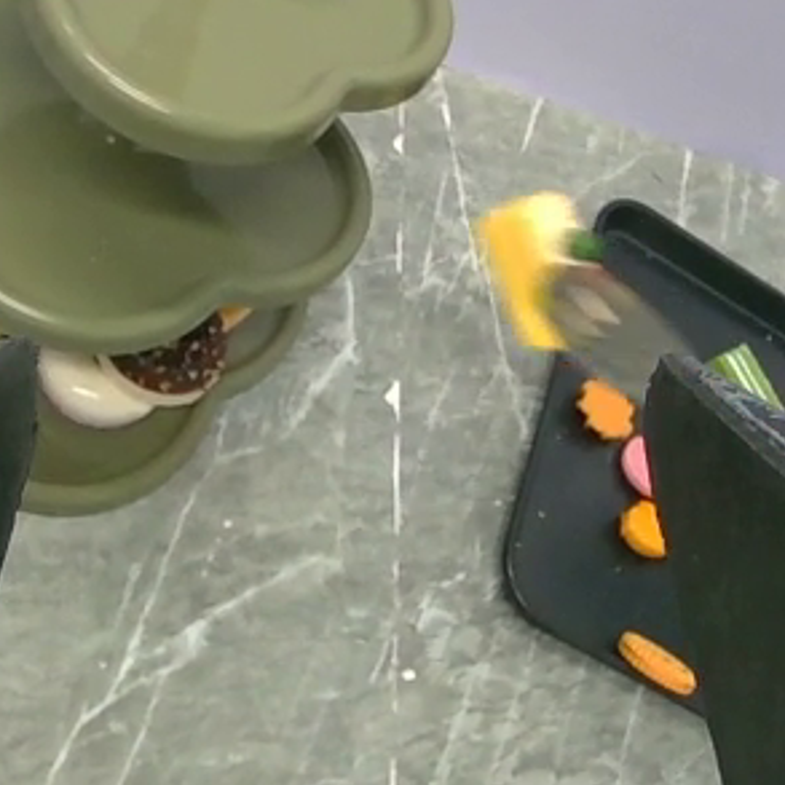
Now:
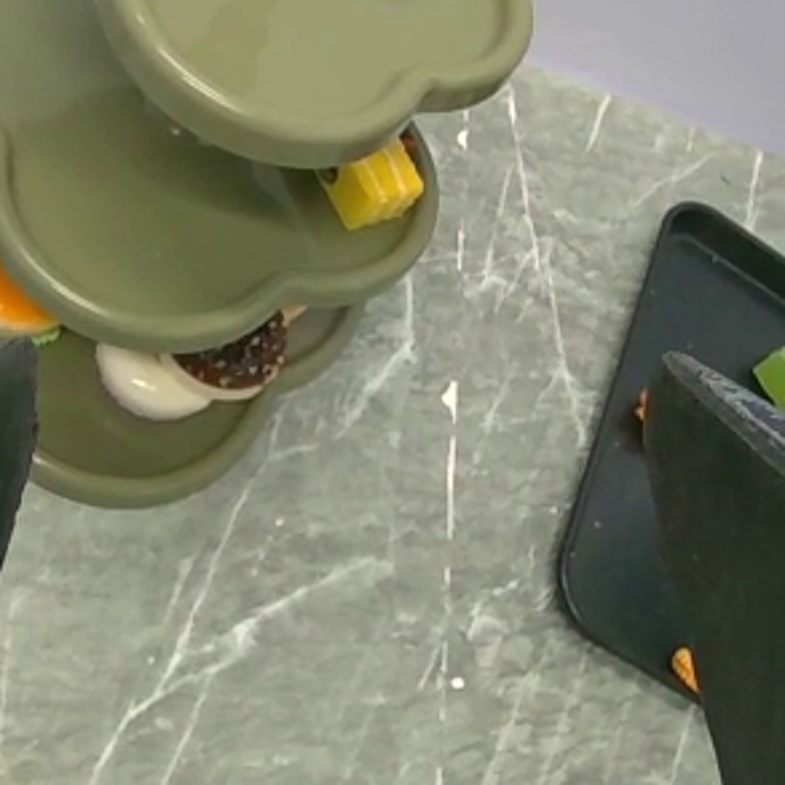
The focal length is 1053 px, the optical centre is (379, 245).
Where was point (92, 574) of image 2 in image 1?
[41, 582]
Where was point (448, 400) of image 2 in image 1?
[392, 399]
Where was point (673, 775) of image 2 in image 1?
[623, 756]
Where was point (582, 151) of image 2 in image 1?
[516, 153]
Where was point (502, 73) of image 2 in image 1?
[425, 72]
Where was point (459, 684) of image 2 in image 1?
[410, 676]
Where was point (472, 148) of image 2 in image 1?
[409, 153]
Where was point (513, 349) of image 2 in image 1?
[454, 347]
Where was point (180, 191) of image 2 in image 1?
[116, 197]
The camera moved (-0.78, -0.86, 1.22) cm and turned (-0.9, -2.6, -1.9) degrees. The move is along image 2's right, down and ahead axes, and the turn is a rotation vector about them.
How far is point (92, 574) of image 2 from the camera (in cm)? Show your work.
In image 1: (41, 582)
Lens distortion: small
Corrected for the turn = (41, 582) rotated by (0.9, 2.6, 1.9) degrees = (84, 549)
Disparity in y = 549 - 574 = -25 px
Pixels from centre = 549 - 245 = 304 px
Depth = (focal length * move down - pixels from centre * move ahead) / disparity = (1053 * (-0.86) - 304 * 1.22) / (-25) = (-905.58 - 370.88) / (-25) = -1276.46 / (-25) = 51.1 cm
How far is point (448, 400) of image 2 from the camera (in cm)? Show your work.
In image 1: (392, 399)
Lens distortion: small
Corrected for the turn = (392, 399) rotated by (0.9, 2.6, 1.9) degrees = (435, 383)
Disparity in y = 383 - 400 = -17 px
Pixels from centre = 383 - 245 = 138 px
Depth = (focal length * move down - pixels from centre * move ahead) / disparity = (1053 * (-0.86) - 138 * 1.22) / (-17) = (-905.58 - 168.36) / (-17) = -1073.94 / (-17) = 63.2 cm
